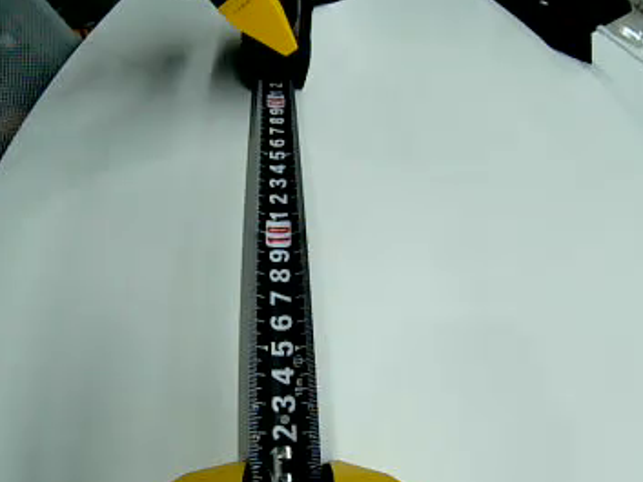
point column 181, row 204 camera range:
18.5 centimetres
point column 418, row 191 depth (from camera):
20.4 centimetres
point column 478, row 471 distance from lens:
12.7 centimetres
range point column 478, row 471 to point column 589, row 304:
11.5 centimetres
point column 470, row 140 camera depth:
23.6 centimetres
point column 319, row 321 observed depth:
15.7 centimetres
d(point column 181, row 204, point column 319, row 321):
9.1 centimetres
